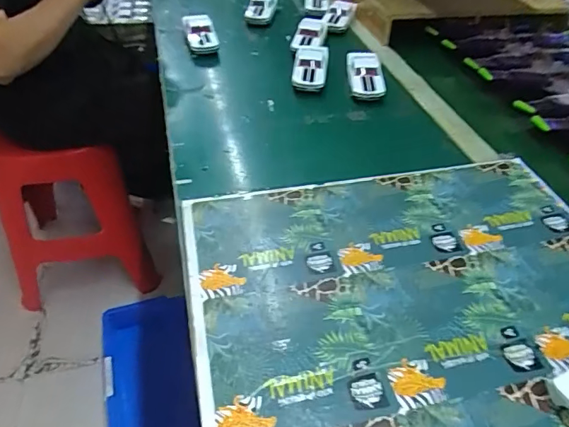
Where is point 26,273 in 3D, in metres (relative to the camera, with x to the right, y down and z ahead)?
(-0.682, 0.160, 1.201)

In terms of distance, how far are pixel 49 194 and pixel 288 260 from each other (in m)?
1.285

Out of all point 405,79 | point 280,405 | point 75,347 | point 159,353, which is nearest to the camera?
point 280,405

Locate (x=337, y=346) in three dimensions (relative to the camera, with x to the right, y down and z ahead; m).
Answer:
(0.047, 0.119, 0.394)

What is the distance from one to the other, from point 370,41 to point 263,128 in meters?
0.449

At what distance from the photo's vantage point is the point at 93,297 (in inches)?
55.23

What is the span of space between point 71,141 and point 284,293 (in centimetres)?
83.3

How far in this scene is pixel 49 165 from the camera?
41.69 inches

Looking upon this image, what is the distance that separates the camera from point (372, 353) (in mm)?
389

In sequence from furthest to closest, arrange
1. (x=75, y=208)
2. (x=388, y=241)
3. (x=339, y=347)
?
(x=75, y=208) > (x=388, y=241) > (x=339, y=347)

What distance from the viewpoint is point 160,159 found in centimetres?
111.7

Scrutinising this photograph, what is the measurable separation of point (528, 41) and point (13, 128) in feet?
3.573

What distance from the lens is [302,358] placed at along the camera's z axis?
387 millimetres

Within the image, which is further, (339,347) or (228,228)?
(228,228)

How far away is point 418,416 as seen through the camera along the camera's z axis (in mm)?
351

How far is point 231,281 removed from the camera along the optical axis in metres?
0.446

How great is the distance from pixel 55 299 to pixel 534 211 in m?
1.376

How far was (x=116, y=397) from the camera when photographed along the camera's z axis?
3.467 ft

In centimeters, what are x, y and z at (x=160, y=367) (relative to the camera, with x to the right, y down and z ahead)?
(-31.5, 39.2, 113.9)

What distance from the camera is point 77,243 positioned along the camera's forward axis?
119.0 cm

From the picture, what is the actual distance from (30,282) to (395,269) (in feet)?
3.644

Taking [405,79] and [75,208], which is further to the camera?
[75,208]
